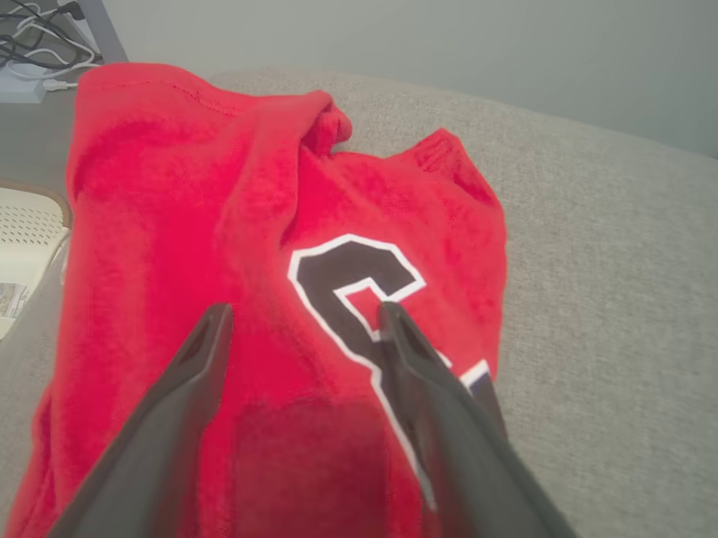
[request] Looking at this photo, what's the depth of point (x=40, y=310) in centimetres?
[reply] 14.5 cm
[request] Looking at this photo, what's the depth of point (x=284, y=201) in centimetres?
[reply] 13.5 cm
[request] Looking at this photo, what's the depth of point (x=446, y=38) in centimetres?
[reply] 46.5 cm
[request] Looking at this photo, what's the depth of point (x=577, y=249) in centimetres?
[reply] 18.7 cm
